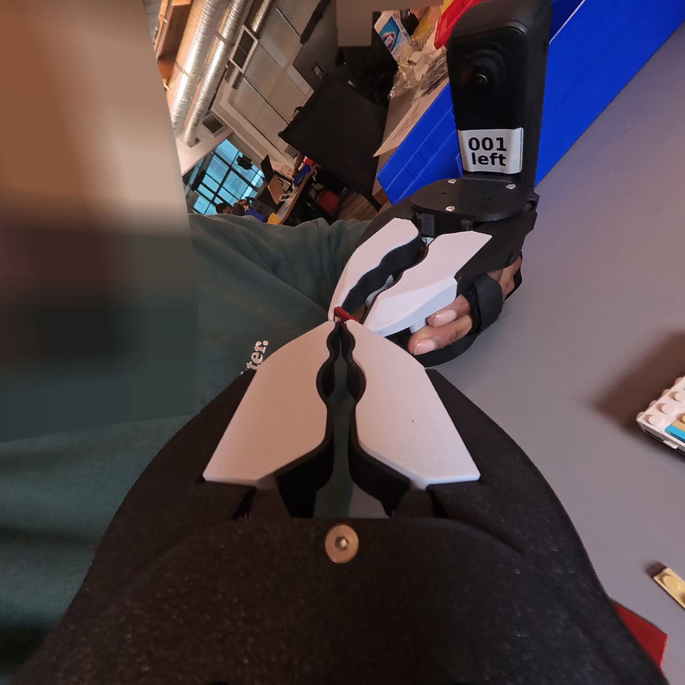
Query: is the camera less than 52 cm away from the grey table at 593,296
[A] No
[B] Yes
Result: [B]
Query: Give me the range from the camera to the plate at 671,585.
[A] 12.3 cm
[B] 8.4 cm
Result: [A]
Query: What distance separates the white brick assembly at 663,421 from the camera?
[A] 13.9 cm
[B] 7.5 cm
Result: [A]
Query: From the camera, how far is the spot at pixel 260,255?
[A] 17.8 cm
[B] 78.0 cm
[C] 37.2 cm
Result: [C]
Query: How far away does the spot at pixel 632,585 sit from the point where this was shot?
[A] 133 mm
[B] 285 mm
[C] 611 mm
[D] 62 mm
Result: [A]
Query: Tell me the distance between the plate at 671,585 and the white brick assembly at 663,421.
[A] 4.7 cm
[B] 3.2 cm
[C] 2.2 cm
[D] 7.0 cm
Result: [D]
